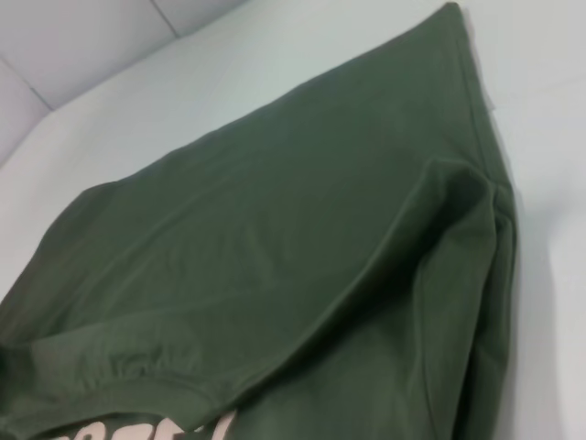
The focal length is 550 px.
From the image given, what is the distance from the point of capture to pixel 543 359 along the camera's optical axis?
0.25m

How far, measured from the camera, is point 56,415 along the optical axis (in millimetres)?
397

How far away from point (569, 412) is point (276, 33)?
0.64 m

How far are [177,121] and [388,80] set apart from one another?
1.100 feet

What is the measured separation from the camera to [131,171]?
68.1 cm

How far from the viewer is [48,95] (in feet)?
3.93

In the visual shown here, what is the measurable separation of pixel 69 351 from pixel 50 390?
0.03m

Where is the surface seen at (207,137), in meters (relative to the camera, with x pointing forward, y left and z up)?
(0.625, 0.102, 0.096)

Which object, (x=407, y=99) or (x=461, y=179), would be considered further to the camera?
(x=407, y=99)

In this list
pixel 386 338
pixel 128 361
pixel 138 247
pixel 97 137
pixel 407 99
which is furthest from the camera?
pixel 97 137

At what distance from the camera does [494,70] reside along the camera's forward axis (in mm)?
414

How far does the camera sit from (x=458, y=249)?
302mm

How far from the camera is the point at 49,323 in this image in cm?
50.7

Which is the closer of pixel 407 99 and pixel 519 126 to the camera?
pixel 519 126

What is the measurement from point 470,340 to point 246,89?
1.570 feet

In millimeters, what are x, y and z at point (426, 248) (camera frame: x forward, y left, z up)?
(317, -73, -15)

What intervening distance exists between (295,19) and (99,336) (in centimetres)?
50.3

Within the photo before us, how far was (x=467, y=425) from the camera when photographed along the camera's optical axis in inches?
9.55

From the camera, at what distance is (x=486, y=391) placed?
0.815 ft

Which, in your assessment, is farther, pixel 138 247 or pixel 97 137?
pixel 97 137

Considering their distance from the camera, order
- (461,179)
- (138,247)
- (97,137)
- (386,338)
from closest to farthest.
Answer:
(386,338) < (461,179) < (138,247) < (97,137)

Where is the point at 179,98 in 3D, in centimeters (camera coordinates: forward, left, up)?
(78.7, 16.7, 17.6)
